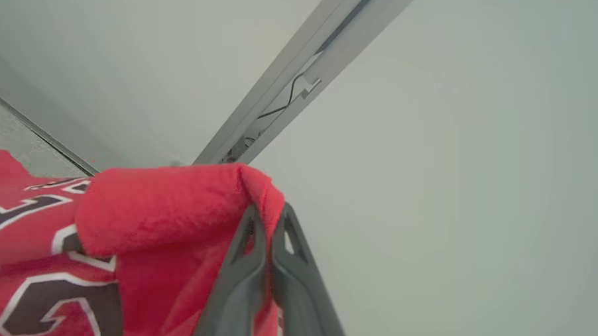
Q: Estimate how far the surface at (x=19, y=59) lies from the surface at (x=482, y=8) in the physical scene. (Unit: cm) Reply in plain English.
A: The vector from the surface at (x=482, y=8) to the surface at (x=19, y=59) has a length of 65.0 cm.
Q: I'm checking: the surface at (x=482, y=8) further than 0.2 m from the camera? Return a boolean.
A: true
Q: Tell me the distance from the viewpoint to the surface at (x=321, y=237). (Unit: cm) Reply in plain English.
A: The estimated depth of the surface at (x=321, y=237) from the camera is 55.8 cm.
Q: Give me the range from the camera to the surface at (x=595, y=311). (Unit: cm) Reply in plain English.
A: The range from the camera to the surface at (x=595, y=311) is 48.6 cm.
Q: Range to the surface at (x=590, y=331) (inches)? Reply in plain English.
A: From the viewpoint of this photo, the surface at (x=590, y=331) is 19.8 in away.
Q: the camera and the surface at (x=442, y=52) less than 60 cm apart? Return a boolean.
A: true
